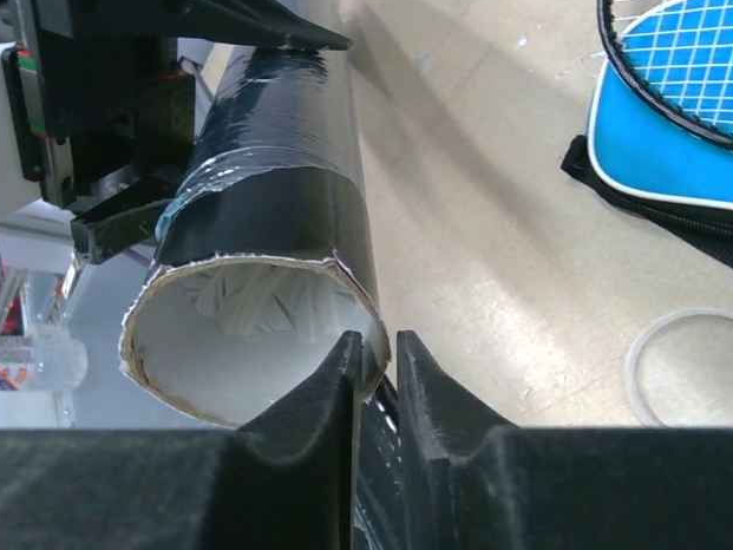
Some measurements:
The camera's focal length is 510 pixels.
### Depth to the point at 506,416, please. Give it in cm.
Roughly 29.5 cm.

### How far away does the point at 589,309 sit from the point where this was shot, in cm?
About 27.0 cm from the camera.

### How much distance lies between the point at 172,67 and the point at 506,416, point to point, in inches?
10.3 in or so.

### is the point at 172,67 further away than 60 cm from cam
Nope

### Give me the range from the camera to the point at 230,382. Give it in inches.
Around 5.8 in.

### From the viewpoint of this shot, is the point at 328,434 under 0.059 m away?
Nope

